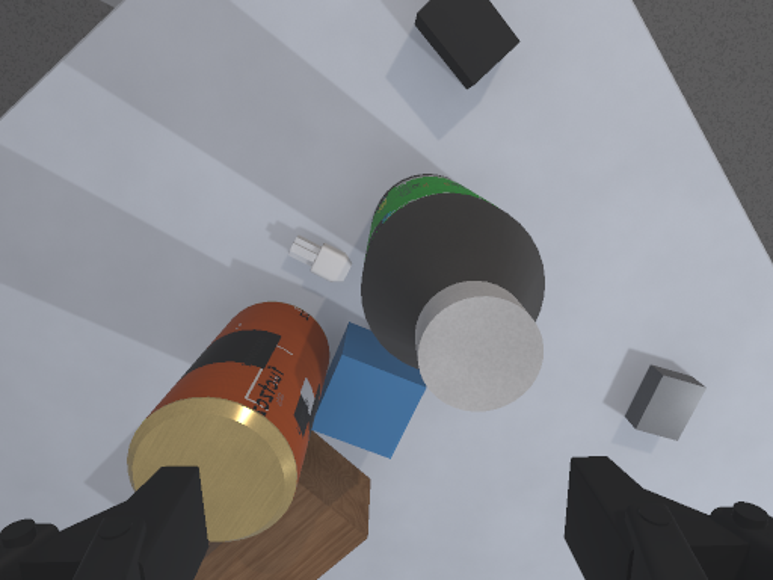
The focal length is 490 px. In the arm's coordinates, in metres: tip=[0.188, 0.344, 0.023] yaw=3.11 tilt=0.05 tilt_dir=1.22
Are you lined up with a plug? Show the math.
Plug: at (322, 259)
Where the gripper would land: (386, 349)
Gap right in the image ≈ -0.036 m
Gap up in the image ≈ 0.008 m
Image right, in the arm's axes = (cos(yaw), sin(yaw)) = (cos(3.11), sin(3.11)) = (-1.000, 0.032)
Image up, in the arm's axes = (-sin(yaw), cos(yaw)) = (-0.032, -1.000)
Move = gap right * image right + gap up * image up = -0.036 * (-1.000, 0.032) + 0.008 * (-0.032, -1.000) = (0.036, -0.009) m
New position = tip + move = (0.188, 0.344) + (0.036, -0.009) = (0.224, 0.335) m
Length of the move = sqrt(0.036^2 + (-0.009)^2) = 0.037 m
Lined up (within 0.02 m)? 0.037 >= 0.02, so no
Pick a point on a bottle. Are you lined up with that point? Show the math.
Bottle: at (462, 320)
Where the gripper would land: (386, 349)
Gap right in the image ≈ 0.018 m
Gap up in the image ≈ 0.031 m
Image right, in the arm's axes = (cos(yaw), sin(yaw)) = (cos(3.11), sin(3.11)) = (-1.000, 0.032)
Image up, in the arm's axes = (-sin(yaw), cos(yaw)) = (-0.032, -1.000)
Move = gap right * image right + gap up * image up = 0.018 * (-1.000, 0.032) + 0.031 * (-0.032, -1.000) = (-0.019, -0.030) m
New position = tip + move = (0.188, 0.344) + (-0.019, -0.030) = (0.169, 0.314) m
Length of the move = sqrt((-0.019)^2 + (-0.030)^2) = 0.036 m
Lined up (within 0.02 m)? 0.036 >= 0.02, so no
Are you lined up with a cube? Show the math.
Cube: at (367, 394)
Where the gripper would land: (386, 349)
Gap right in the image ≈ -0.011 m
Gap up in the image ≈ -0.058 m
Image right, in the arm's axes = (cos(yaw), sin(yaw)) = (cos(3.11), sin(3.11)) = (-1.000, 0.032)
Image up, in the arm's axes = (-sin(yaw), cos(yaw)) = (-0.032, -1.000)
Move = gap right * image right + gap up * image up = -0.011 * (-1.000, 0.032) + (-0.058) * (-0.032, -1.000) = (0.013, 0.058) m
New position = tip + move = (0.188, 0.344) + (0.013, 0.058) = (0.201, 0.402) m
Length of the move = sqrt(0.013^2 + 0.058^2) = 0.059 m
Lined up (within 0.02 m)? 0.059 >= 0.02, so no
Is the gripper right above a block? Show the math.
Block: at (467, 37)
Where the gripper would land: (386, 349)
Gap right in the image ≈ 0.039 m
Gap up in the image ≈ 0.116 m
Image right, in the arm's axes = (cos(yaw), sin(yaw)) = (cos(3.11), sin(3.11)) = (-1.000, 0.032)
Image up, in the arm's axes = (-sin(yaw), cos(yaw)) = (-0.032, -1.000)
Move = gap right * image right + gap up * image up = 0.039 * (-1.000, 0.032) + 0.116 * (-0.032, -1.000) = (-0.043, -0.115) m
New position = tip + move = (0.188, 0.344) + (-0.043, -0.115) = (0.145, 0.229) m
Length of the move = sqrt((-0.043)^2 + (-0.115)^2) = 0.123 m
Lined up (within 0.02 m)? 0.123 >= 0.02, so no
